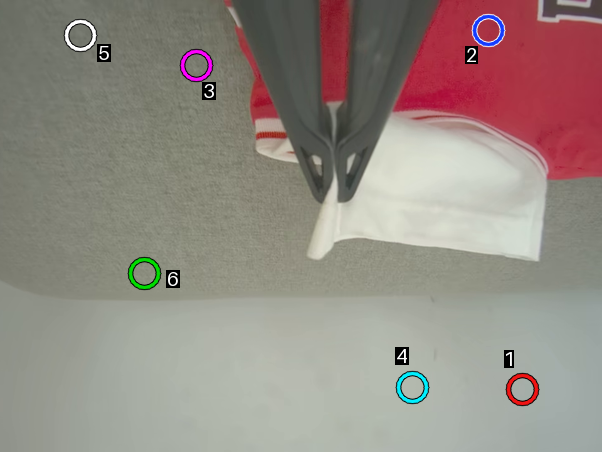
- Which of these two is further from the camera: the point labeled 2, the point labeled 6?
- I think the point labeled 6.
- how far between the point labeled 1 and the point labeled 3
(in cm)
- It comes to 52.5 centimeters.
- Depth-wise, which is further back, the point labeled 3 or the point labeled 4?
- Looks like the point labeled 4.
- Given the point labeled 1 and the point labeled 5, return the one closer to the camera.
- Should be the point labeled 5.
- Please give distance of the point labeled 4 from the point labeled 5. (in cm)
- ~47.2 centimeters
